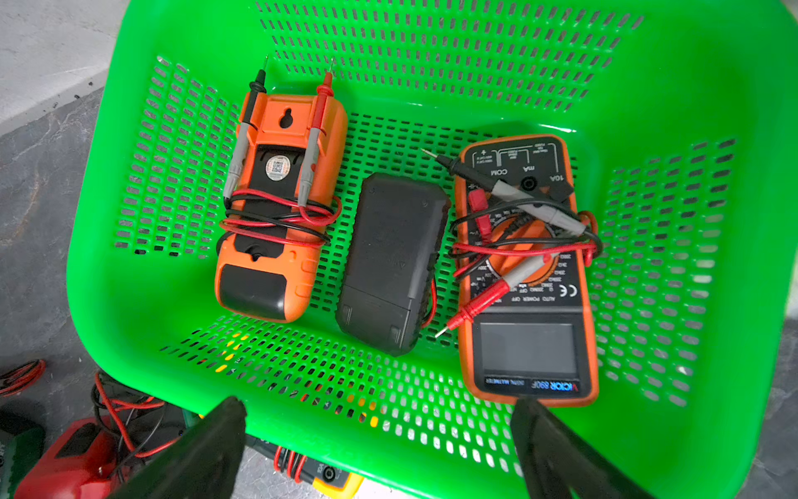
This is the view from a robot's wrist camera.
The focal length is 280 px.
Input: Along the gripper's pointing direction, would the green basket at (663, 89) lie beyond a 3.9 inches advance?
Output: Yep.
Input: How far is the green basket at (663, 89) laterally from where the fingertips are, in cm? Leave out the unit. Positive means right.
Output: +16.3
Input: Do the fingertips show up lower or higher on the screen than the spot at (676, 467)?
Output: Higher.
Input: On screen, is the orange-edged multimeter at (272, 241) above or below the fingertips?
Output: Above.
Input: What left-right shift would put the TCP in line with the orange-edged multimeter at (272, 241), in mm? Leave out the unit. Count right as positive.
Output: -82
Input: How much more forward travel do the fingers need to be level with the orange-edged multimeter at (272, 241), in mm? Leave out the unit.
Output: 118
